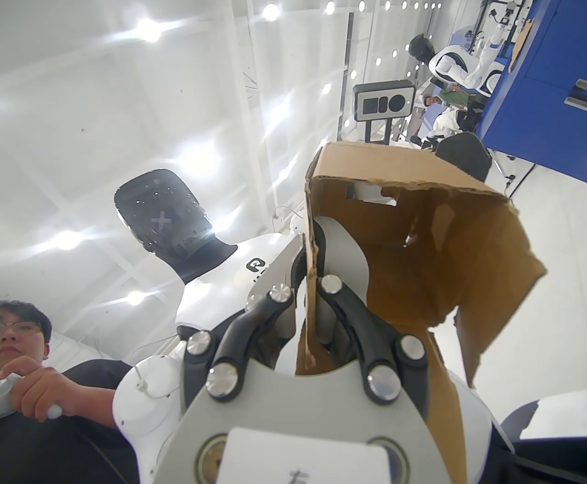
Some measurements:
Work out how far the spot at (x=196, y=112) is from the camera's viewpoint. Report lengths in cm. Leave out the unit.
328.4

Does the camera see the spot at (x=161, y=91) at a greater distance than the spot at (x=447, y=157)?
yes

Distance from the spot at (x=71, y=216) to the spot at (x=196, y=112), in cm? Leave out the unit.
227.8

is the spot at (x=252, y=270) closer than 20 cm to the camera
no

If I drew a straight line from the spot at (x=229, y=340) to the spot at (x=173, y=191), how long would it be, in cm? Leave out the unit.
52.2

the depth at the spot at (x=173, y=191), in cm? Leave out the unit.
49.6

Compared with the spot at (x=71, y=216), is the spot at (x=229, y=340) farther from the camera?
no

